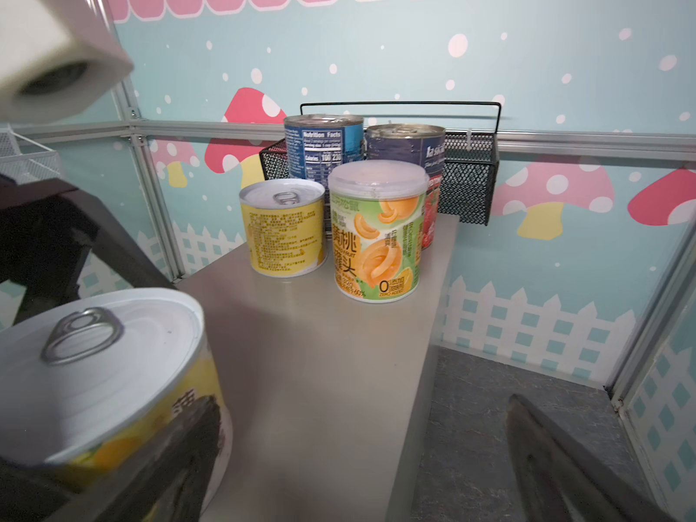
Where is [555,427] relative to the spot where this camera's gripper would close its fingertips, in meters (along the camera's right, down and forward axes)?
(0.050, -0.006, -0.021)

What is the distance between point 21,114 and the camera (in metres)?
0.082

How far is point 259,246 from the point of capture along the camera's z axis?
0.828ft

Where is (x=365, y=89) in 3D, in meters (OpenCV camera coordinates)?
(0.035, -0.309, 0.548)

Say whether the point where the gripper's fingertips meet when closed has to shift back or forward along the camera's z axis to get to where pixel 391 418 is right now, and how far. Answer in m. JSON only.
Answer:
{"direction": "forward", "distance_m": 0.052}

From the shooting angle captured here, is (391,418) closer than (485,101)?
Yes

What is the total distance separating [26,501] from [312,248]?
20.4 centimetres

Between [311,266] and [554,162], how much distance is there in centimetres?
46.0

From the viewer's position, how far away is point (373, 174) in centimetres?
20.6

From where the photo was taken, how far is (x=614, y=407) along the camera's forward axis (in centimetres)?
56.4

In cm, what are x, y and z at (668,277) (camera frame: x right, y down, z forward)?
(53.2, 2.6, 46.0)

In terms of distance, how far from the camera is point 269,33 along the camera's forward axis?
22.72 inches

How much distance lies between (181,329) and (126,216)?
0.917m

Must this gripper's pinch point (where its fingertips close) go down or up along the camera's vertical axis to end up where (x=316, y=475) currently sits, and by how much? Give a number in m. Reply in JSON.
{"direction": "down", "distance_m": 0.038}

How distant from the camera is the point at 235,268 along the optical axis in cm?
27.5

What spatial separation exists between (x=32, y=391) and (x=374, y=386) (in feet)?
0.437

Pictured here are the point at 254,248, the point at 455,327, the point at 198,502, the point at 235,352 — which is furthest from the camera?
the point at 455,327

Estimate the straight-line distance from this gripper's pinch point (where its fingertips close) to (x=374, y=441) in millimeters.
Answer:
54

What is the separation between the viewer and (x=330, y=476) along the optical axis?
0.419 ft

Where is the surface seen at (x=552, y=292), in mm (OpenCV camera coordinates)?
(404, 57, 558)

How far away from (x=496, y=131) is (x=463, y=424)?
1.533 feet

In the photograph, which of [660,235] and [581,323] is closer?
[660,235]

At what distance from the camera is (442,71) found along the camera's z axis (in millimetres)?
485

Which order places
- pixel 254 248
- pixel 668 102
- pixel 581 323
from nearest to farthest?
pixel 254 248 < pixel 668 102 < pixel 581 323

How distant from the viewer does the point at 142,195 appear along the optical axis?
0.864 m

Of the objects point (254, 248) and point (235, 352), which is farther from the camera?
point (254, 248)

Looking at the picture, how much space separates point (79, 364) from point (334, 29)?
0.611 meters
